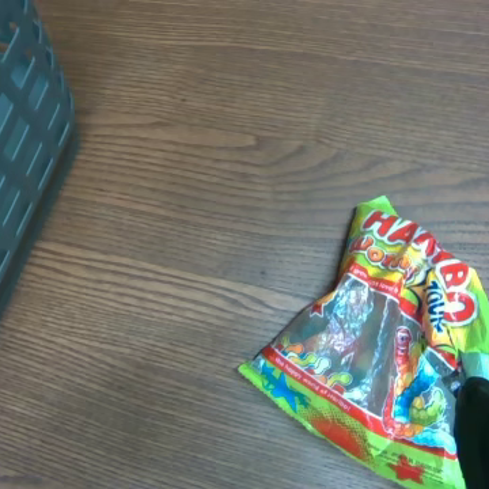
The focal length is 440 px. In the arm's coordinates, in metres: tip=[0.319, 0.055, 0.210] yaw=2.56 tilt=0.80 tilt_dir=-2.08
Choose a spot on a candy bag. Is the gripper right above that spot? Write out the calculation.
Candy bag: at (356, 368)
Spot straight below the gripper: (241, 400)
Gap right in the picture ≈ 0.071 m
Gap up in the picture ≈ 0.018 m
Picture right, in the arm's axes = (cos(yaw), sin(yaw)) = (cos(2.56), sin(2.56)) = (-0.836, 0.549)
Picture up, in the arm's axes = (-sin(yaw), cos(yaw)) = (-0.549, -0.836)
Move = gap right · picture right + gap up · picture up = 0.071 · (-0.836, 0.549) + 0.018 · (-0.549, -0.836) = (-0.069, 0.024) m
New position = tip + move = (0.319, 0.055) + (-0.069, 0.024) = (0.250, 0.079) m
Distance to move = √((-0.069)² + 0.024²) = 0.073 m
Lined up (within 0.02 m)? 0.073 ≥ 0.02, so no
